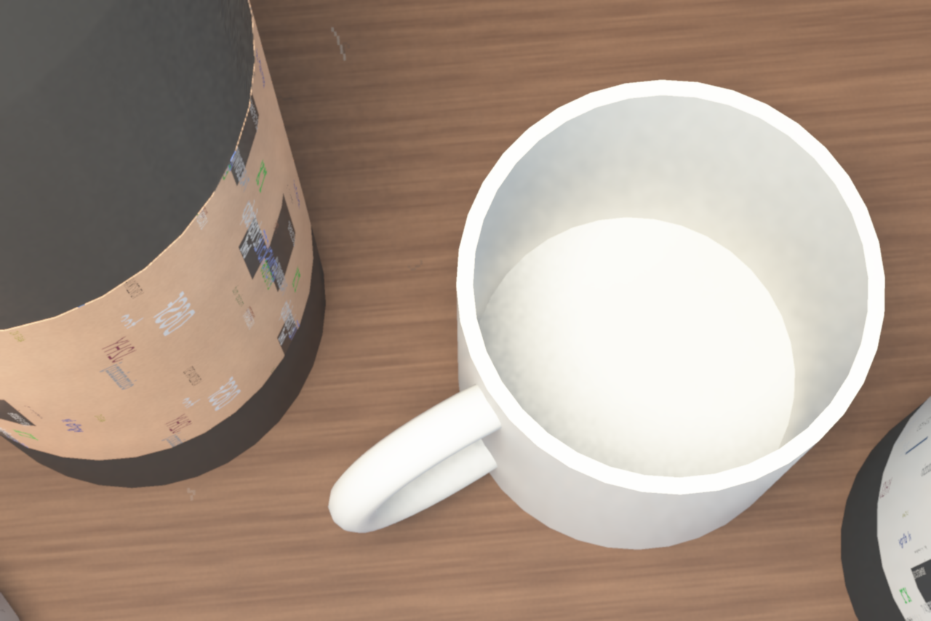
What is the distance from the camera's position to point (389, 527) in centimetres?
43.2

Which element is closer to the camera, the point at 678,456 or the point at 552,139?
the point at 552,139

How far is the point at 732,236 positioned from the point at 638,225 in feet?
0.078

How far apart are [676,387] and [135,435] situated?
0.426 feet

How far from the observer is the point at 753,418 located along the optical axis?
434 millimetres

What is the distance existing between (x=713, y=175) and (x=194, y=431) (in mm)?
123

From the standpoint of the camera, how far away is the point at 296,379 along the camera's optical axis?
0.427 metres

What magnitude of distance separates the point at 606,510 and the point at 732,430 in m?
0.065

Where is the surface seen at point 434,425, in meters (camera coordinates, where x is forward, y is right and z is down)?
(0.360, -0.006, 0.022)

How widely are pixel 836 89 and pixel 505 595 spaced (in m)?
0.147

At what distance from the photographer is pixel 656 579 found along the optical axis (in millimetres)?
429

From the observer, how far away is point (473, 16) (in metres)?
0.462

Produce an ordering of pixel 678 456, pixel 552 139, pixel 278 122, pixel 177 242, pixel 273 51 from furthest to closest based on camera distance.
pixel 273 51, pixel 678 456, pixel 552 139, pixel 278 122, pixel 177 242

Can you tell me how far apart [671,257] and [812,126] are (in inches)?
1.94

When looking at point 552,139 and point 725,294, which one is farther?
point 725,294

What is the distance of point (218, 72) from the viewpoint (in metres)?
0.265

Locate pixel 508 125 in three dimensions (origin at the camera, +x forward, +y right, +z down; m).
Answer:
(0.455, 0.010, -0.045)

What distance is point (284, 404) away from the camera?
431 mm

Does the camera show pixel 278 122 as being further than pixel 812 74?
No

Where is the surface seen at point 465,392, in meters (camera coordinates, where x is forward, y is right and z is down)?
(0.364, 0.000, 0.016)

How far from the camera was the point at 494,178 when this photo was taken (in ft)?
1.185

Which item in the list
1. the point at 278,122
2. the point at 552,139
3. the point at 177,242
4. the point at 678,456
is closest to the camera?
the point at 177,242

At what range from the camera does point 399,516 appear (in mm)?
402
